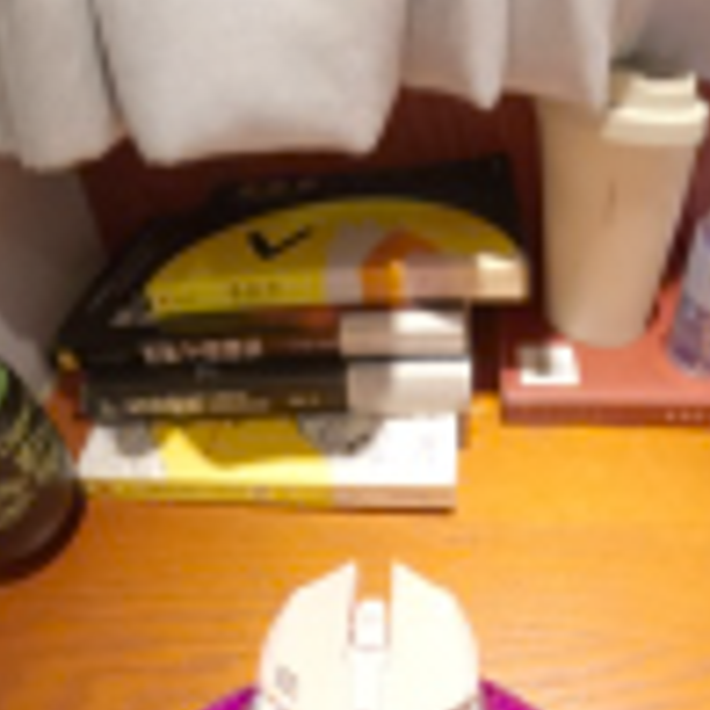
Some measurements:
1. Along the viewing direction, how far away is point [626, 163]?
About 27.5 cm.
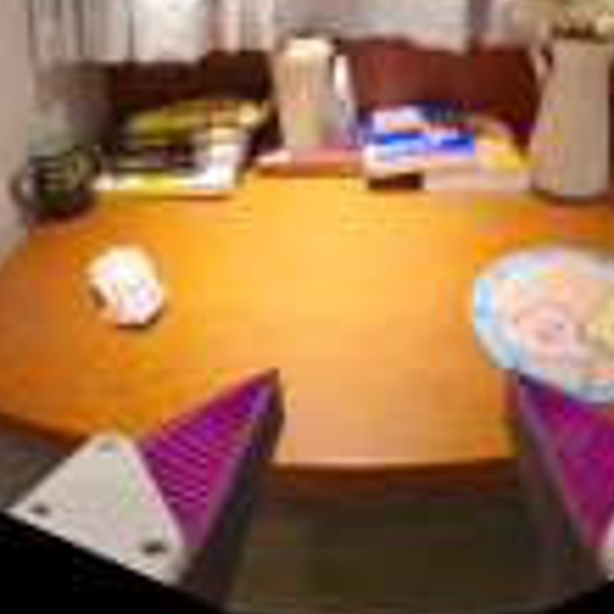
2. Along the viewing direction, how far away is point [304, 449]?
About 34.8 cm.
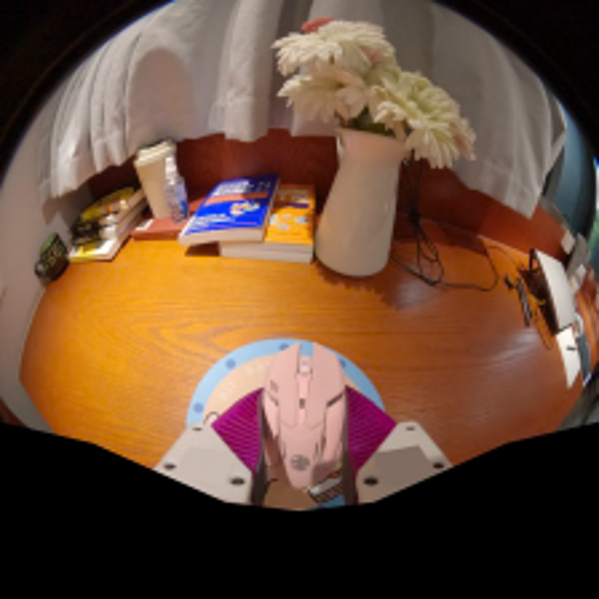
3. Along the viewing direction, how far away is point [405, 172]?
About 39.5 cm.
